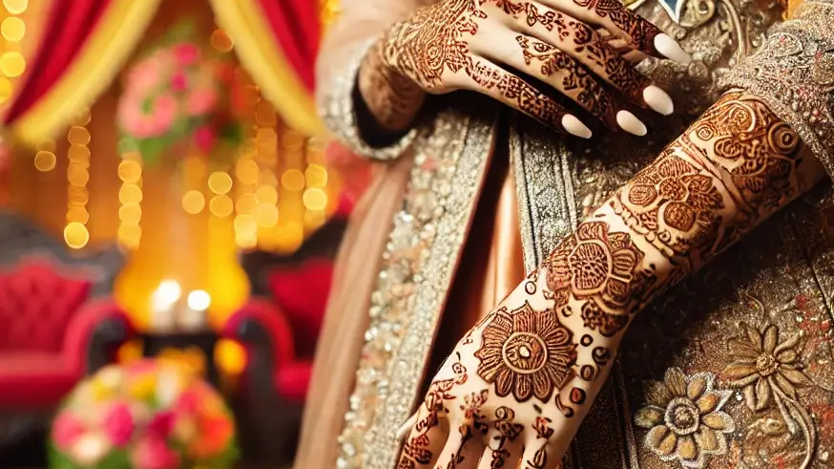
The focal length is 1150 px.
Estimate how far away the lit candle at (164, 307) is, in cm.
491.0
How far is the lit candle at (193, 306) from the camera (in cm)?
496.5
